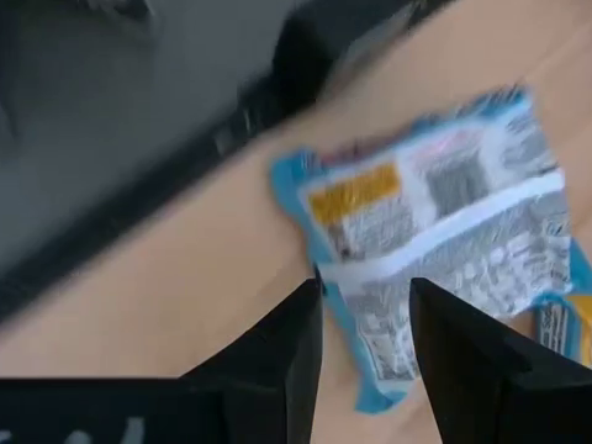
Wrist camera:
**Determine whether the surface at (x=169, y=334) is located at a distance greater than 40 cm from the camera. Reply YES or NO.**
NO

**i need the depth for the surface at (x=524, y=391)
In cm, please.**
5.1 cm

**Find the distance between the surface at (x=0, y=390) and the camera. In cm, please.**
3.7 cm

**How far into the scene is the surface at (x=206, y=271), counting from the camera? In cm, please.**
17.4 cm

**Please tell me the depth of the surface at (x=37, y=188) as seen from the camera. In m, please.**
0.160 m

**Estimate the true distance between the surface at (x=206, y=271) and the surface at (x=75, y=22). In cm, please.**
11.0 cm

